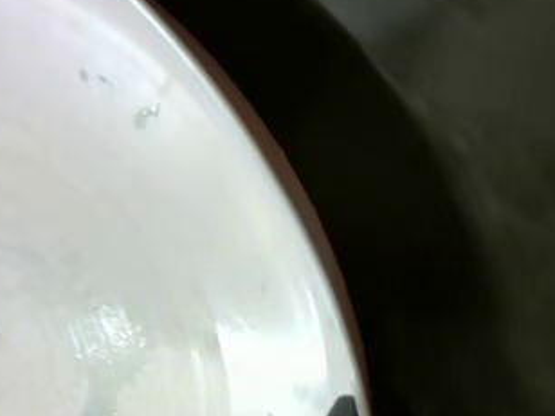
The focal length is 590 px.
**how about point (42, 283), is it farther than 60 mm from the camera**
Yes.

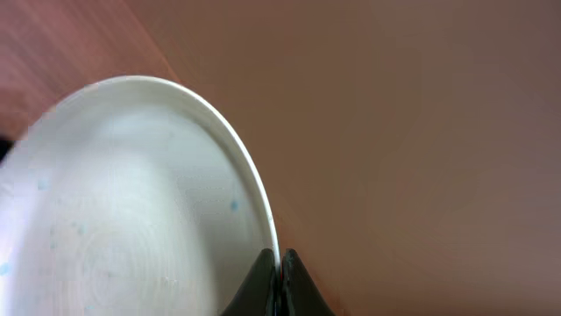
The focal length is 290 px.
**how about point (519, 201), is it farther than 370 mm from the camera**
Yes.

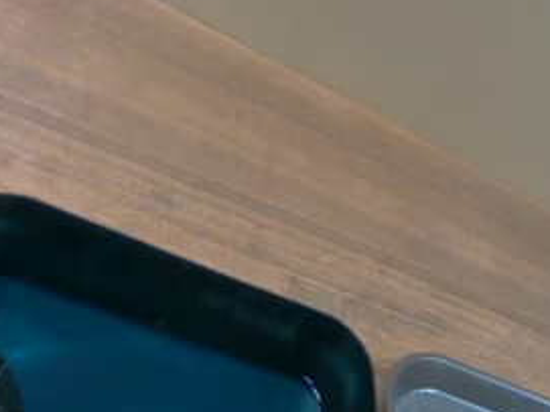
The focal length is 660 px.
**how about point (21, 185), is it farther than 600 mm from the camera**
No.

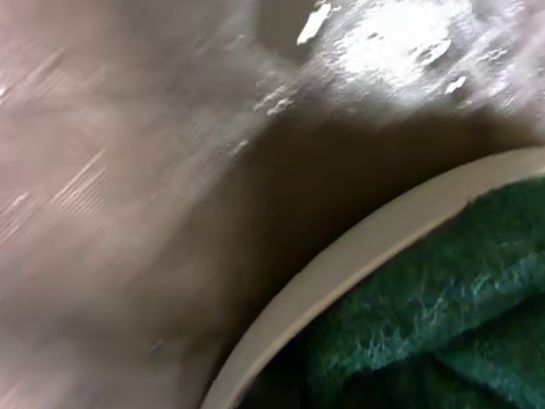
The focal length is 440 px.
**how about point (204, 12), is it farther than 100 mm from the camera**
No.

